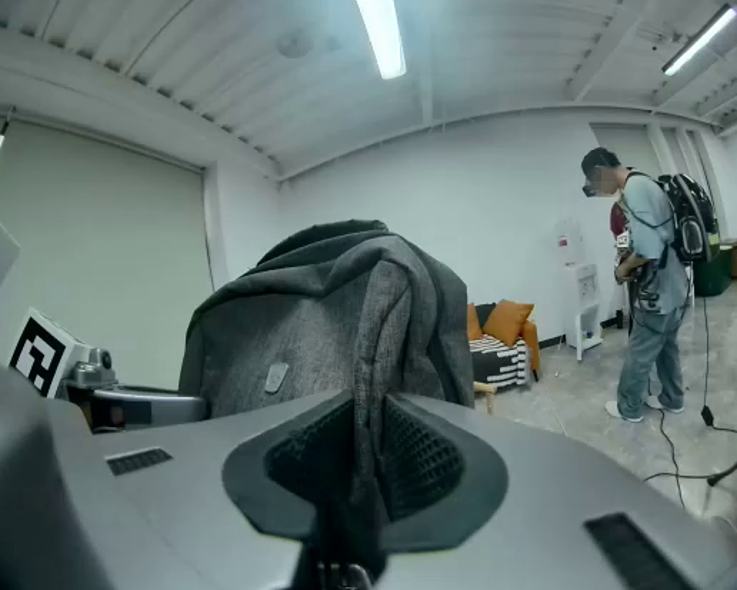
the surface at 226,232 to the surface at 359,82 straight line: 2.27 m.
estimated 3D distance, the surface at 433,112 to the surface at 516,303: 2.64 m.
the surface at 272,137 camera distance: 2.35 m.
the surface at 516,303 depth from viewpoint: 2.13 m.
